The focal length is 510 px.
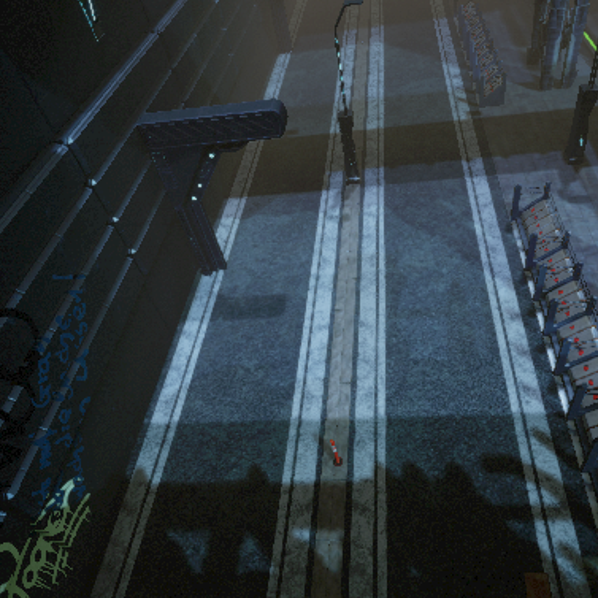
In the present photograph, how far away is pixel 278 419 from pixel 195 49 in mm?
12311

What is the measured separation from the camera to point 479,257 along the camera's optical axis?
1447 cm

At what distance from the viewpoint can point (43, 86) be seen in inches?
403

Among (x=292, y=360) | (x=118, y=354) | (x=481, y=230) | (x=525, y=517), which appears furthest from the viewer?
(x=481, y=230)

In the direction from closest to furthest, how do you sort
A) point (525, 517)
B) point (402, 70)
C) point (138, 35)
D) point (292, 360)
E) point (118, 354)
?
point (525, 517) < point (118, 354) < point (292, 360) < point (138, 35) < point (402, 70)

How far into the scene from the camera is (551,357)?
1153cm

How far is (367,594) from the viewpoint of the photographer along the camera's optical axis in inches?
349

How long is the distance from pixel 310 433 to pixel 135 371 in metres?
4.47

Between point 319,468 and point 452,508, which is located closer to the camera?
point 452,508

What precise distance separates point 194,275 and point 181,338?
2.51 metres

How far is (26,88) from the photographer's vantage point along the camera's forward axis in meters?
9.79

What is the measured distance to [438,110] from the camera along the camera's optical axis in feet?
69.6

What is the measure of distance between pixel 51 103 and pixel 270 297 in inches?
278

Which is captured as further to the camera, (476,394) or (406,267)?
(406,267)

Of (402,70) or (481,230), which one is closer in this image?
(481,230)

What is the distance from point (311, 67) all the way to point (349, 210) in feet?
42.6

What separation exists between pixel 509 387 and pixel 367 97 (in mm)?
16472

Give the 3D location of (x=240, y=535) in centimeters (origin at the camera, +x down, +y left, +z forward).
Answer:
(480, 115, 1015)

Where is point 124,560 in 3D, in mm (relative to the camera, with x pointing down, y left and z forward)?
(5302, 3475, 10306)

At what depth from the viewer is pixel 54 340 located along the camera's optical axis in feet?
31.4

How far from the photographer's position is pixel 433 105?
21558mm

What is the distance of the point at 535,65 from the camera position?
22492mm

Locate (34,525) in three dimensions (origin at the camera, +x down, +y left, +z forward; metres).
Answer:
(3.98, 4.57, 9.09)
